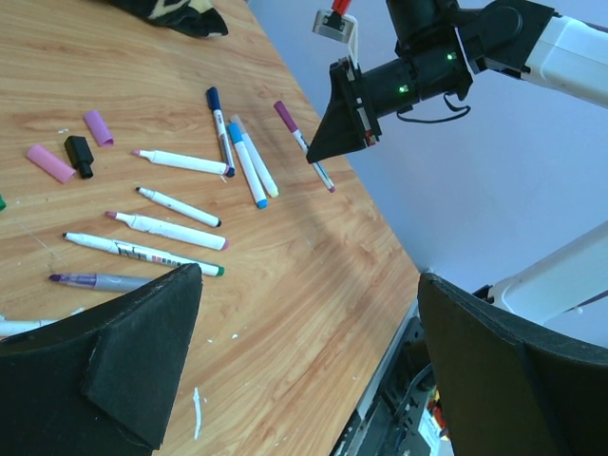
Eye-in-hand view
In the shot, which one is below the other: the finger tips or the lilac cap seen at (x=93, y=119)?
The finger tips

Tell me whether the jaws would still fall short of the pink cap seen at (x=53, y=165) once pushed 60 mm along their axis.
Yes

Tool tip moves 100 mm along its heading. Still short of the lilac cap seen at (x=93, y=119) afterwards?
Yes

